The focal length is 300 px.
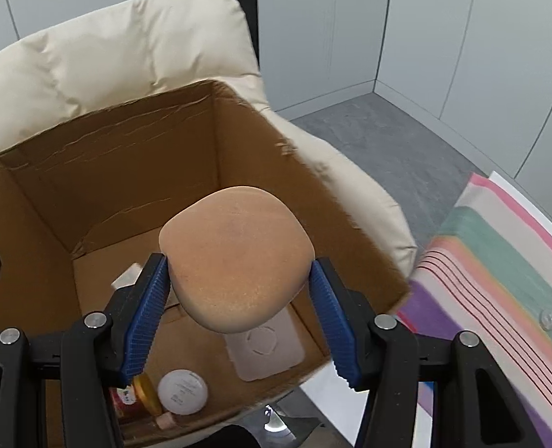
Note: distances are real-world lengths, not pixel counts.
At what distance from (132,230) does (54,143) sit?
0.19m

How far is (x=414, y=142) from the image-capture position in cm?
126.4

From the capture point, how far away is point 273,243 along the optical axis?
120mm

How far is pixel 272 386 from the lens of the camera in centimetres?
31.9

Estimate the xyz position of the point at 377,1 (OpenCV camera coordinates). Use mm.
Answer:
(513, -991, 1070)

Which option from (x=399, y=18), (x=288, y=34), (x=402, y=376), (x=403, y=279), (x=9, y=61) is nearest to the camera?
(x=402, y=376)

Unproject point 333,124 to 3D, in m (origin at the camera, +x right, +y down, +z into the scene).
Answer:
(0.268, -0.444, 1.316)

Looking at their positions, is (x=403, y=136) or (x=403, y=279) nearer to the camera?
(x=403, y=279)

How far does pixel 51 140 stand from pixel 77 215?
128mm

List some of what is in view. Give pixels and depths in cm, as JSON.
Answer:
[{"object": "cardboard box", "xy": [38, 164], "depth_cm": 26.0}, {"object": "tan sponge", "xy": [238, 255], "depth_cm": 11.6}]

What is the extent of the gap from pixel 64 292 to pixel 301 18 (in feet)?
3.71

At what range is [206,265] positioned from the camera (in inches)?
4.47

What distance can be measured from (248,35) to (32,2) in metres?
0.60

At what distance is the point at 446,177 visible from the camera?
114.5 cm

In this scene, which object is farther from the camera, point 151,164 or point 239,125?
point 151,164

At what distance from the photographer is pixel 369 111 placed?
139.6cm

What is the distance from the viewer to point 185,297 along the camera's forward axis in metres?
0.11

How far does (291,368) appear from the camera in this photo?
33.2cm
